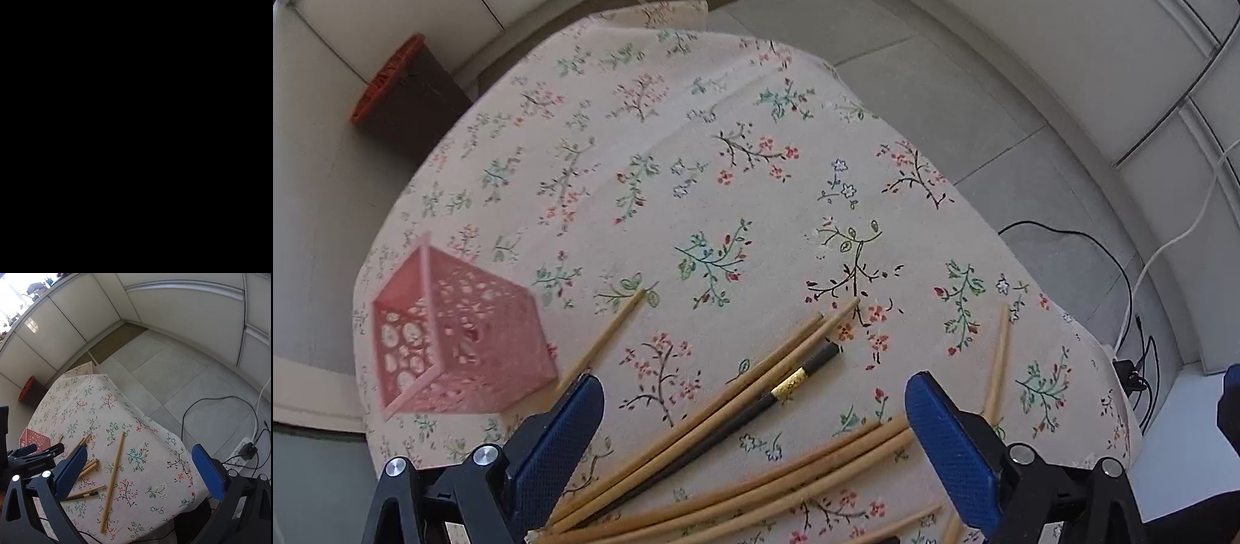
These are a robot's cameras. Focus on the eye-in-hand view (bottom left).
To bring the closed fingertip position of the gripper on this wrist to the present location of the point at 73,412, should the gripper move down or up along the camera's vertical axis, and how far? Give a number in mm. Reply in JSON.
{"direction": "up", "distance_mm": 27}

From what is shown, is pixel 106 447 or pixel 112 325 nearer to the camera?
pixel 106 447

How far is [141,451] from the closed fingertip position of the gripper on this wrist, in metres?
0.109

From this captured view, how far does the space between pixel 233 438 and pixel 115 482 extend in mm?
429

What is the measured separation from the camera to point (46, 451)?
0.498 feet

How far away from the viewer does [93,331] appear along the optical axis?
1016 millimetres

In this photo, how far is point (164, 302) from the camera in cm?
44.9

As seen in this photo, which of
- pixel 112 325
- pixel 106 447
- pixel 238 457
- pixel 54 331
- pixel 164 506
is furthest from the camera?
pixel 112 325

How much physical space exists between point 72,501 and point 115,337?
119.4 cm

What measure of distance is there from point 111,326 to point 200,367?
977 millimetres

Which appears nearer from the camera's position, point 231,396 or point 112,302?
point 231,396

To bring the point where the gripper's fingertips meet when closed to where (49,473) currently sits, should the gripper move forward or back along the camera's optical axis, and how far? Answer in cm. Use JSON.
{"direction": "back", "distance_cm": 6.6}

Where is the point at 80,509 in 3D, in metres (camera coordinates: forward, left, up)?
(0.215, 0.135, -0.242)

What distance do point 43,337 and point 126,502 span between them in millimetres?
1254

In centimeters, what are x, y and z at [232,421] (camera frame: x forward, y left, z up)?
(39.2, -37.6, -5.0)

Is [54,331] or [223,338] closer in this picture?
[223,338]

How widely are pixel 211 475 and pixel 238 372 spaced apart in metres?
0.589

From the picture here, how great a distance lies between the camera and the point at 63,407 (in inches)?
16.12

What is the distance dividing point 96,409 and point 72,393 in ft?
0.571

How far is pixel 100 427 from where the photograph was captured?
0.973 ft

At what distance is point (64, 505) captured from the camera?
0.773 feet

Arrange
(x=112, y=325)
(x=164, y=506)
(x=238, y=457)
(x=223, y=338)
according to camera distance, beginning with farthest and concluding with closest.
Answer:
1. (x=112, y=325)
2. (x=223, y=338)
3. (x=238, y=457)
4. (x=164, y=506)

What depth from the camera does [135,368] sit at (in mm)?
729

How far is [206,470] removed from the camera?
0.253ft

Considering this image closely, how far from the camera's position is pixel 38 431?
1.407 feet

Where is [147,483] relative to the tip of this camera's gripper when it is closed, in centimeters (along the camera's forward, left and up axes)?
(6.9, -1.4, -9.2)

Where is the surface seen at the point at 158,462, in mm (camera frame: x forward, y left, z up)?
(206, -40, -93)
